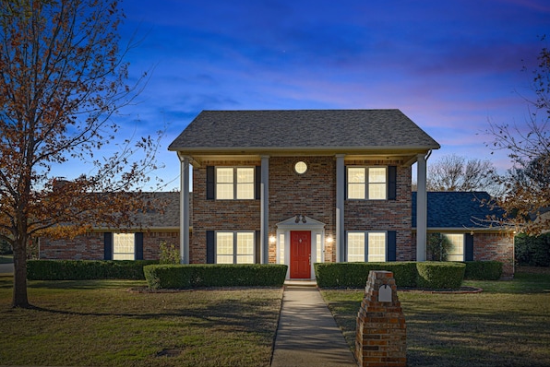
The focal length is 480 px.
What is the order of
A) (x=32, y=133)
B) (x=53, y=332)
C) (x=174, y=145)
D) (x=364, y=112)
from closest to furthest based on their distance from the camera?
1. (x=53, y=332)
2. (x=32, y=133)
3. (x=174, y=145)
4. (x=364, y=112)

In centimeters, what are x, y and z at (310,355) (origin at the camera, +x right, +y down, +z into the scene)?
(60, 291, 808)

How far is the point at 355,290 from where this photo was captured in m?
17.4

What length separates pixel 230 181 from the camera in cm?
2093

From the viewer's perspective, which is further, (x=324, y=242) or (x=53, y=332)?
(x=324, y=242)

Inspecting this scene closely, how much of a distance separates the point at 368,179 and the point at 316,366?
14033mm

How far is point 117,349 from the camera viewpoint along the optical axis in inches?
332

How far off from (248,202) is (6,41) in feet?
36.1

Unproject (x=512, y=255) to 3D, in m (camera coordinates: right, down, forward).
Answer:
(10.99, 3.35, 22.05)

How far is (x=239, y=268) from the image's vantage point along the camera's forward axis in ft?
58.8

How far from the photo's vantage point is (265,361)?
7605 mm

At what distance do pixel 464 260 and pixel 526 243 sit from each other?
9.48 metres

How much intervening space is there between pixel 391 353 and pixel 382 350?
0.48 feet

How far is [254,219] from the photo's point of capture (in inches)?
814

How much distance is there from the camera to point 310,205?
67.3 feet

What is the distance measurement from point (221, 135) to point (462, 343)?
13859 mm

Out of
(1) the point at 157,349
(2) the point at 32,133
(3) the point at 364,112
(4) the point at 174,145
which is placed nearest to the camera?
(1) the point at 157,349

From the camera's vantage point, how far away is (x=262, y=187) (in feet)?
63.1

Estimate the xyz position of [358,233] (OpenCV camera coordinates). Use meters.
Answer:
(3.58, 2.16, 20.48)

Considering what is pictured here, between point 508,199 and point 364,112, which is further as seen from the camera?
point 364,112

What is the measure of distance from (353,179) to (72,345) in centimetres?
1415

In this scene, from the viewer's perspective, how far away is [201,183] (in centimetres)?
2097

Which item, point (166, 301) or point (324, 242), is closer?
point (166, 301)
